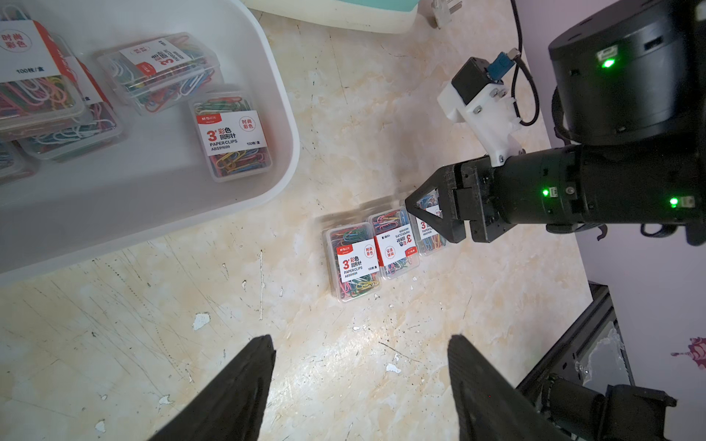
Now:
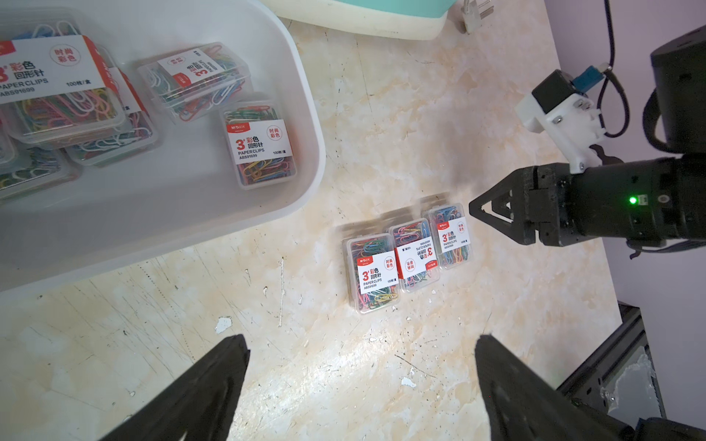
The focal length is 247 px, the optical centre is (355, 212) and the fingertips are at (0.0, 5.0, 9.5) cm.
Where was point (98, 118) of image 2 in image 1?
[54, 107]
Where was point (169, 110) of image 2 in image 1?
[133, 101]
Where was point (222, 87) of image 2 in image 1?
[190, 76]
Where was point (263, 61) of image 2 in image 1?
[234, 53]
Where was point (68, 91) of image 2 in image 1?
[18, 78]
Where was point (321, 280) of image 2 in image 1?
[302, 271]
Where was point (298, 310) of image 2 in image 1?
[279, 302]
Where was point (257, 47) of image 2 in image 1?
[227, 39]
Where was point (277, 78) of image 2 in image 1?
[248, 69]
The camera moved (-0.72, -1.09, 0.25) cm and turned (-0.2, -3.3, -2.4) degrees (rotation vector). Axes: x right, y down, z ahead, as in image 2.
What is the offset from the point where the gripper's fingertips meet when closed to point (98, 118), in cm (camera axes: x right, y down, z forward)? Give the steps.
Same point in image 1: (54, 107)
Lens distortion: small
Corrected for the turn = (54, 107) rotated by (0.2, 3.3, 2.4) degrees = (91, 101)
Shift in y = 101 − 118 = -17 px
Pixels from centre = 101 − 212 = -111 px
Depth = (focal length × move down − pixels from centre × move ahead) / shift = (247 × (-1.09) − (-111) × 0.25) / (-17) = (-269.23 − (-27.75)) / (-17) = -241.48 / (-17) = 14.2 cm
Right of the camera ≈ -14.8 cm
Down from the camera ≈ -5.1 cm
Offset = (right, down, depth) − fingertips = (-14.8, -5.1, 14.2) − (0.0, 5.0, 9.5) = (-14.8, -10.1, 4.7) cm
If I closed now, would that point be between the fingertips? no
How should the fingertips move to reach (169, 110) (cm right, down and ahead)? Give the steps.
Same point in image 1: (133, 101)
Lens distortion: small
Corrected for the turn = (133, 101) rotated by (0.2, 3.3, 2.4) degrees = (162, 97)
Shift in y = 97 − 110 = -13 px
Pixels from centre = 97 − 212 = -115 px
Depth = (focal length × move down − pixels from centre × move ahead) / shift = (247 × (-1.09) − (-115) × 0.25) / (-13) = (-269.23 − (-28.75)) / (-13) = -240.48 / (-13) = 18.5 cm
Right of the camera ≈ -14.0 cm
Down from the camera ≈ -7.2 cm
Offset = (right, down, depth) − fingertips = (-14.0, -7.2, 18.5) − (0.0, 5.0, 9.5) = (-14.0, -12.2, 9.0) cm
If I closed now, would that point be between the fingertips? no
